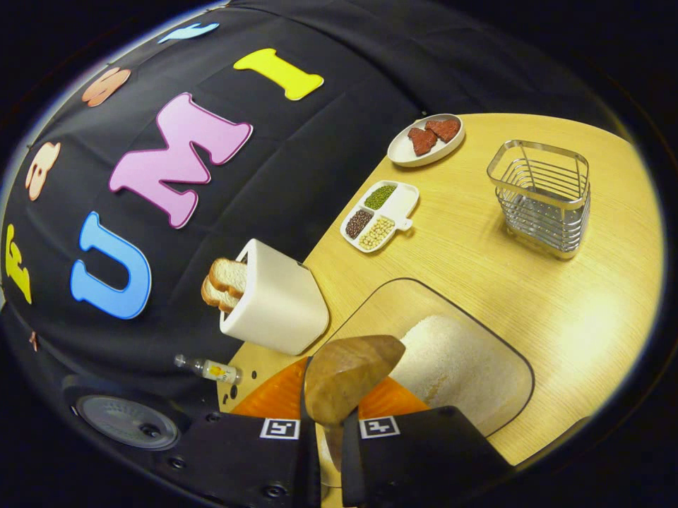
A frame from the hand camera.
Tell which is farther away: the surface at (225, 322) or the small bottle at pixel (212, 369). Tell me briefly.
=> The small bottle at pixel (212, 369) is the farther one.
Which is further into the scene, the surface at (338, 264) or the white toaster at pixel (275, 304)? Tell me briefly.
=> It's the surface at (338, 264).
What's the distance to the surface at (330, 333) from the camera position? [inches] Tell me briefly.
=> Roughly 14.4 inches.
